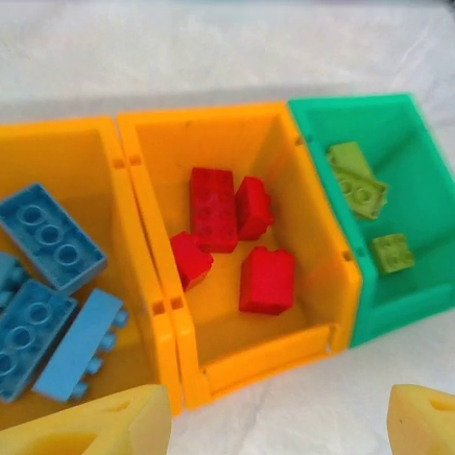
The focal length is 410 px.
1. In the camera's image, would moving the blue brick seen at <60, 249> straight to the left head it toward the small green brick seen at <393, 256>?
no
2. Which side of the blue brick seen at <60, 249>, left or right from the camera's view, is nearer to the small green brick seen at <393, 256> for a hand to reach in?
right
